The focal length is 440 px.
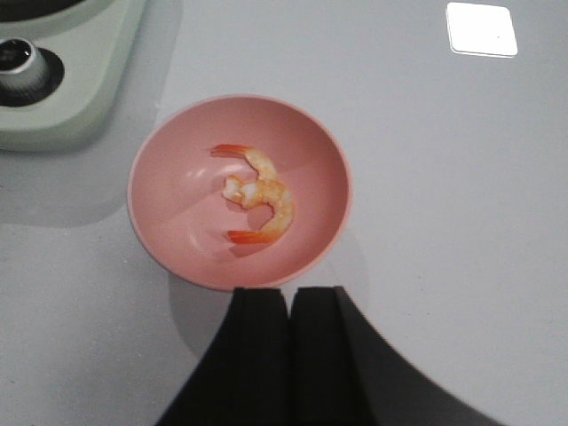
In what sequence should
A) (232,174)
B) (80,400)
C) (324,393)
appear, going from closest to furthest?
1. (324,393)
2. (80,400)
3. (232,174)

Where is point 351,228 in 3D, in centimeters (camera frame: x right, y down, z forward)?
(5.3, 1.9, 32.5)

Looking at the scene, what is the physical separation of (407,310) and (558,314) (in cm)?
10.7

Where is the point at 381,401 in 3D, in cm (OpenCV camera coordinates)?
(1.6, 3.2, 7.2)

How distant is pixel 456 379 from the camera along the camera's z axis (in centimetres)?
28.2

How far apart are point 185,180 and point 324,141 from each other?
10.2cm

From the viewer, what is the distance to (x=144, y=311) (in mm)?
288

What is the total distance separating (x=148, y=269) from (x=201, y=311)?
0.05 metres

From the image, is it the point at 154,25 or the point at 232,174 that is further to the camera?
the point at 154,25

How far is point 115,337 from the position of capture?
28.0 cm

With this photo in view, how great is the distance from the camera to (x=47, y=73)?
29.2 centimetres

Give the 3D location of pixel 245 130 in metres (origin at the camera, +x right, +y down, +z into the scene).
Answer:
(-0.026, -0.053, 0.316)

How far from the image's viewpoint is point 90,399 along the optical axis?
10.34 inches

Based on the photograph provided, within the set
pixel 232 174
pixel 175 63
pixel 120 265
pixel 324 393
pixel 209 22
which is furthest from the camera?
pixel 209 22

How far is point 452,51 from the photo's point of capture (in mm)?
416

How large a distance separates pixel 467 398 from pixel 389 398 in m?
0.24

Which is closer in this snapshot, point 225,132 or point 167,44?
point 225,132

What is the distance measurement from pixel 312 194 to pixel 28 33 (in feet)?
0.76

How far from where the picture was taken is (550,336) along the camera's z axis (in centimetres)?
29.9

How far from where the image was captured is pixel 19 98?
0.931 ft

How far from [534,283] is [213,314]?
229 mm

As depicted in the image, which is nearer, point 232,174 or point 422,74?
point 232,174

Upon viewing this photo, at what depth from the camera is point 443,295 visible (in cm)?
30.7
